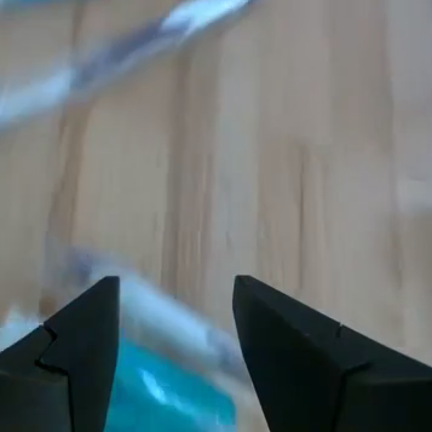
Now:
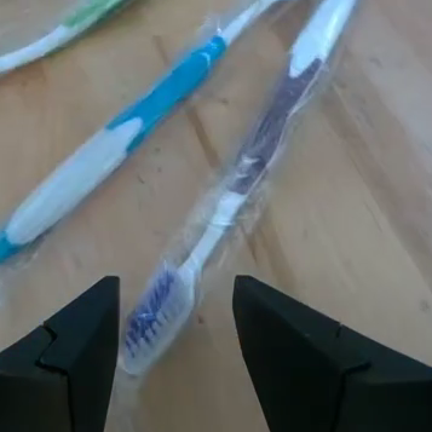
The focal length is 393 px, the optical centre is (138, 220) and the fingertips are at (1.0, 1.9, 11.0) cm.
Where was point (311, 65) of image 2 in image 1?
[178, 29]
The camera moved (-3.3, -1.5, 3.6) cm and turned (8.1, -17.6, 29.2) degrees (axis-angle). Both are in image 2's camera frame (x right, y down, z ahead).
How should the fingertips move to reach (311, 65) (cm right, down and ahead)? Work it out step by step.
In image 1: (178, 29)
Lens distortion: small
Without the rotation = (178, 29) rotated by (-8.1, 17.6, -29.2) degrees = (209, 60)
Shift in x = 209 - 311 = -102 px
Pixels from centre = 209 - 138 = 71 px
Depth = (focal length · move right - pixels from centre · move ahead) / shift = (393 · (-3.3) - 71 · 3.6) / (-102) = (-1296.9 - 255.6) / (-102) = -1552.5 / (-102) = 15.2 cm
Right of the camera = (x - centre x) · depth / focal length = (311 - 138) · 15.2 / 393 = 6.7 cm
Down from the camera = (y - centre y) · depth / focal length = (65 - 220) · 15.2 / 393 = -6.0 cm
Offset = (right, down, depth) - fingertips = (6.7, -6.0, 15.2) - (1.0, 1.9, 11.0) = (5.7, -7.9, 4.2) cm
Between the fingers? no
